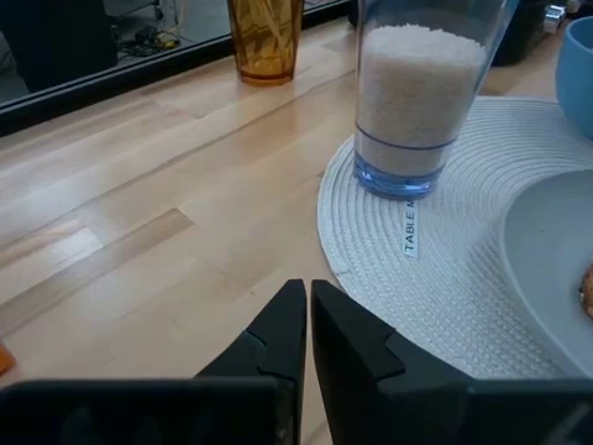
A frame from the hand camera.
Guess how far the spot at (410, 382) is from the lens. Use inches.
roughly 2.2 inches
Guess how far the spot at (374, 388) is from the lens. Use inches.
roughly 2.3 inches
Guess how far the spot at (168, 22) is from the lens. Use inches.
roughly 123.8 inches
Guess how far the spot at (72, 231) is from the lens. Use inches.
roughly 9.8 inches
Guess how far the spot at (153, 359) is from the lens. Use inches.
roughly 7.4 inches
